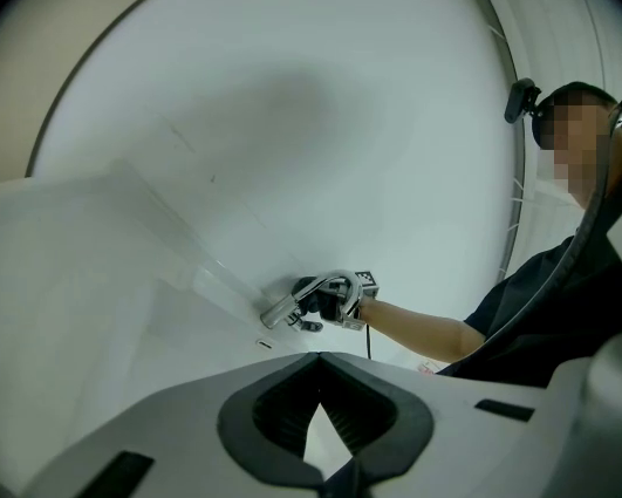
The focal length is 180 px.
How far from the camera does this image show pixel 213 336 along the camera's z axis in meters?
0.325

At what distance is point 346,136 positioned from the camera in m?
0.416

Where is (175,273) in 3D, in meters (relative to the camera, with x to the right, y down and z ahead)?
(-0.260, 0.042, 0.291)

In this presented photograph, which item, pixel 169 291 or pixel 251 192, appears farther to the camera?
pixel 251 192

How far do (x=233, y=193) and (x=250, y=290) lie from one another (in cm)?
25.9

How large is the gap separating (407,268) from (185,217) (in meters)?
0.804

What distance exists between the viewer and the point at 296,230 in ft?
1.560

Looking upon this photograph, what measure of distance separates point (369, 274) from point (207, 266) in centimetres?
42.8

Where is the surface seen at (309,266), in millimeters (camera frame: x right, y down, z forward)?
(-4, 53, 532)

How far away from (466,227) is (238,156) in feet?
3.769

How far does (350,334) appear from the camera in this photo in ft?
2.379

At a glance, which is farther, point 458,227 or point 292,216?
point 458,227

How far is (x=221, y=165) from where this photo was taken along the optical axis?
0.346 meters

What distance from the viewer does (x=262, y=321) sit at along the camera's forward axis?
45.6cm

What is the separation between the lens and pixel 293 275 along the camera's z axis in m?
0.524

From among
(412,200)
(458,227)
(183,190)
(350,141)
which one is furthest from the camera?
(458,227)

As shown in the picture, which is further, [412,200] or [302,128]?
[412,200]

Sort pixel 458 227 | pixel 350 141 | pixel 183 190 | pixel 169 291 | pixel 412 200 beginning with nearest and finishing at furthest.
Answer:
pixel 169 291
pixel 183 190
pixel 350 141
pixel 412 200
pixel 458 227

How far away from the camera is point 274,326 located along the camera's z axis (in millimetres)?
468

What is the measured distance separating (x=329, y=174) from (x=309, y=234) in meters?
0.171

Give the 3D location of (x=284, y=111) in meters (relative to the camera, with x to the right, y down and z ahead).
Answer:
(-0.062, -0.308, 0.347)

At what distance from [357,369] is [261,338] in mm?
413

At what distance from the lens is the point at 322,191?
1.499 feet
